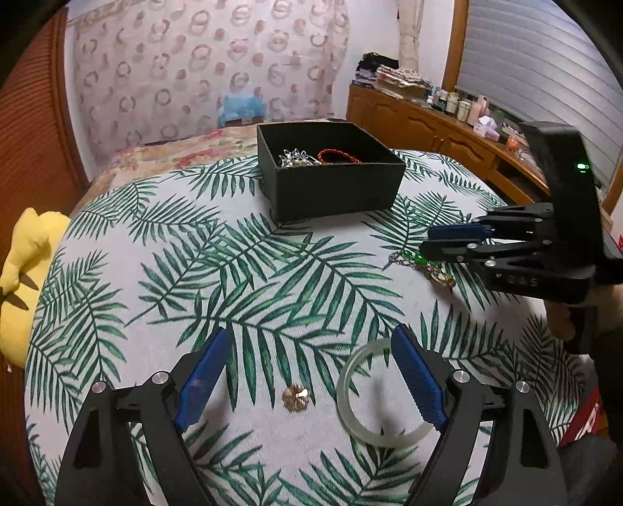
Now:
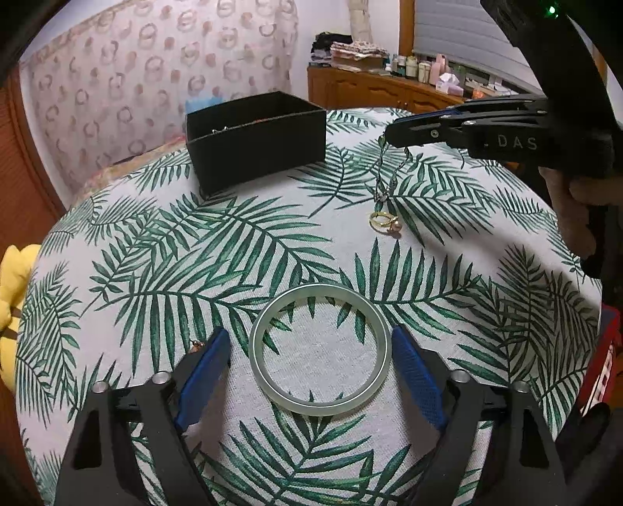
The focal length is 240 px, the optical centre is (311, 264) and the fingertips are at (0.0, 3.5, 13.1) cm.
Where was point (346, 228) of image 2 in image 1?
[413, 286]
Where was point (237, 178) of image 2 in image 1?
[313, 212]
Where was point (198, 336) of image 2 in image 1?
[282, 374]
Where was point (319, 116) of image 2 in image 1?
[400, 168]
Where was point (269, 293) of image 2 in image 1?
[351, 341]
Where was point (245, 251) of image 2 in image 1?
[326, 294]
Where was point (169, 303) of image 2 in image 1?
[248, 335]
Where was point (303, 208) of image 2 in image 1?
[377, 258]
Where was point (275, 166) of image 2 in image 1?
[349, 207]
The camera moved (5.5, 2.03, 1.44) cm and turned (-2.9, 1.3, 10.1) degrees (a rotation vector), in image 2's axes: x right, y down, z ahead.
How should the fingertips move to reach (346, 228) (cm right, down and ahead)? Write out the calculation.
In image 1: (413, 286)
Lens distortion: too large to triangulate
Depth by eye ≈ 17.1 cm
Right of the camera = (x - centre x) * depth / focal length = (346 - 311) * 17.1 / 240 = 2.5 cm
Down from the camera = (y - centre y) * depth / focal length = (228 - 264) * 17.1 / 240 = -2.6 cm
From the fingertips = (right, down, depth) - fingertips = (2.5, -2.6, 17.1) - (0.0, 3.5, 13.1) = (2.5, -6.1, 4.0) cm
Would closing now pinch that exact spot? no
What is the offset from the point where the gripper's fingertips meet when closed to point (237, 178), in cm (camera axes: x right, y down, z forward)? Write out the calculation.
In image 1: (313, 212)
Lens distortion: too large to triangulate
Depth by eye ≈ 20.3 cm
Right of the camera ≈ -6.8 cm
Down from the camera ≈ -7.9 cm
From the fingertips = (right, down, depth) - fingertips = (-6.8, -7.9, 20.3) - (0.0, 3.5, 13.1) = (-6.8, -11.4, 7.2) cm
Would closing now pinch that exact spot? no
